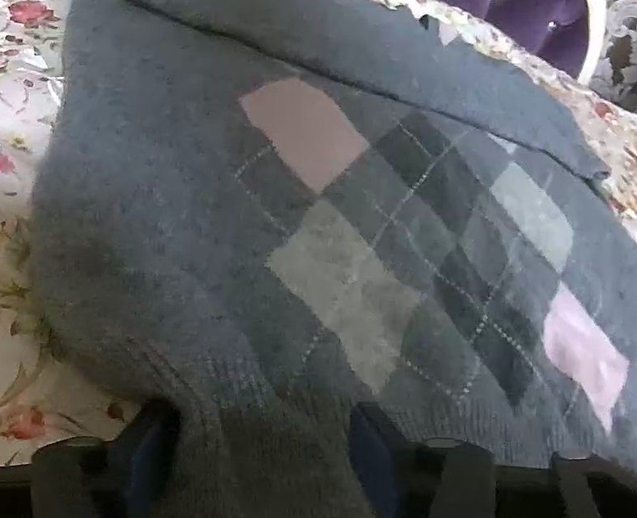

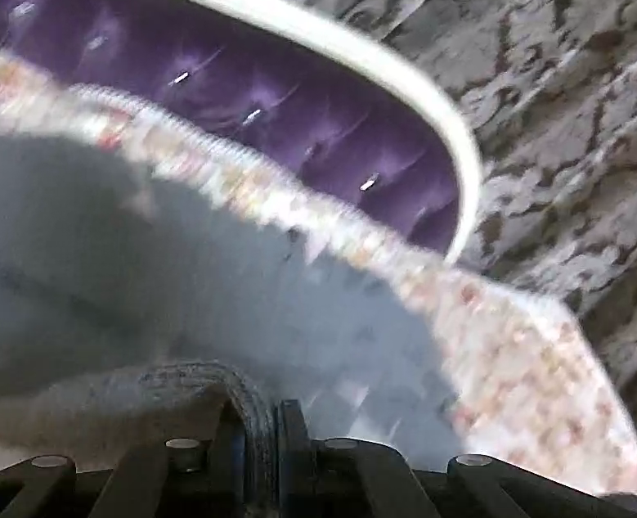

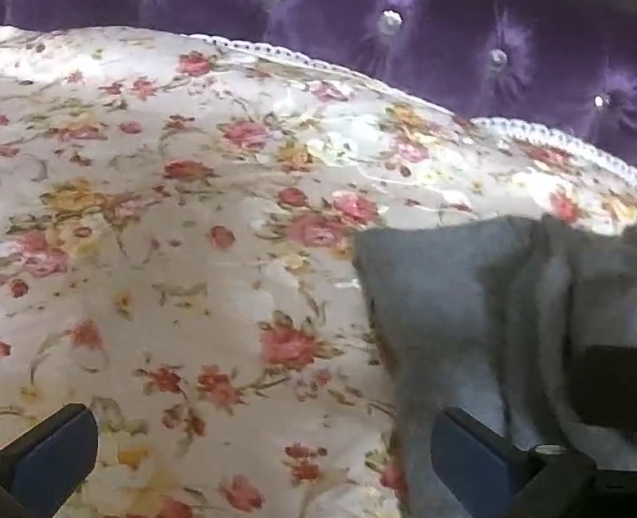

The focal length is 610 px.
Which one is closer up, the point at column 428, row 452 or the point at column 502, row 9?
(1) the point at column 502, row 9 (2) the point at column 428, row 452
(2) the point at column 428, row 452
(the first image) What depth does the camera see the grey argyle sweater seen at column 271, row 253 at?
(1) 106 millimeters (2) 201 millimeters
(2) 201 millimeters
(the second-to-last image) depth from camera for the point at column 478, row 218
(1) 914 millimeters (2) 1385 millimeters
(1) 914 millimeters
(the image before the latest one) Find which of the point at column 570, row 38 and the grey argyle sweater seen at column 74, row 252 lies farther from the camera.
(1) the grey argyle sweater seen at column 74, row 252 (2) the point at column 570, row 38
(2) the point at column 570, row 38
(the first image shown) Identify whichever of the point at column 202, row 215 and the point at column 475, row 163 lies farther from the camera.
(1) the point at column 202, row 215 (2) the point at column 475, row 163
(2) the point at column 475, row 163
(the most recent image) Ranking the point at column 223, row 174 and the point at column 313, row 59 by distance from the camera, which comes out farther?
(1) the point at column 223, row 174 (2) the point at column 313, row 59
(2) the point at column 313, row 59
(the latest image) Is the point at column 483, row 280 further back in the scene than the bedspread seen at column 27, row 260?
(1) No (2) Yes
(2) Yes
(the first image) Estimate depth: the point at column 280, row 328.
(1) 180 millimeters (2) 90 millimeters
(1) 180 millimeters
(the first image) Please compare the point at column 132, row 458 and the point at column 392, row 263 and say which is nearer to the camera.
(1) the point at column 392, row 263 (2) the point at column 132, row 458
(2) the point at column 132, row 458
